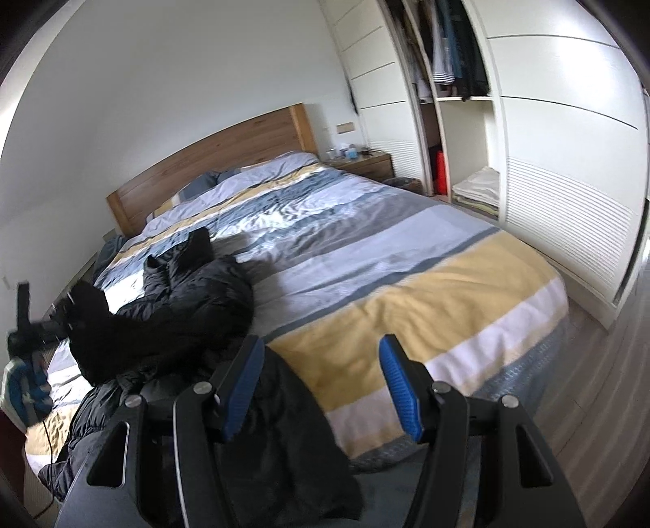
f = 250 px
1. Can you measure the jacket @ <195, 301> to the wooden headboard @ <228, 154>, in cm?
172.4 cm.
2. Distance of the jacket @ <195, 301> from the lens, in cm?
43.9 cm.
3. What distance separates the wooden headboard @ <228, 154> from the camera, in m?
1.741 m.
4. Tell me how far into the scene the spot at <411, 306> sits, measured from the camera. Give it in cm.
40.2 cm.
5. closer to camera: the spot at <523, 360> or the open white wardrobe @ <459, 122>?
The spot at <523, 360>.
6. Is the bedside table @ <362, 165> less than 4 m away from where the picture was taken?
Yes.
